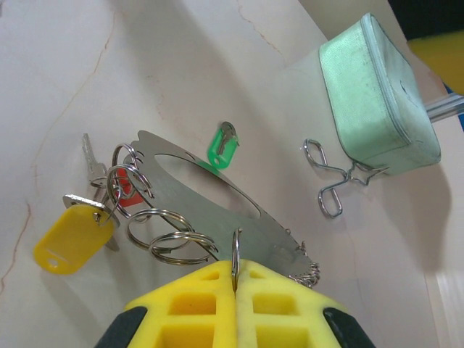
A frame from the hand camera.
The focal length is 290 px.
- Would the yellow tag at (65, 243) be left of centre in a horizontally flipped copy of this image?
- No.
- Is the green tag at (223, 148) the wrong answer to 'which is more to the left in this image, the green tag at (223, 148) or the red tag at (130, 196)?'
- Yes.
- From the wrist camera's view, which side of the yellow tag at (65, 243) faces toward the gripper: right or left?
- Right.
- Going straight to the green tag at (223, 148) from the red tag at (130, 196), does the wrist move toward the image's right or left side?
- Right.
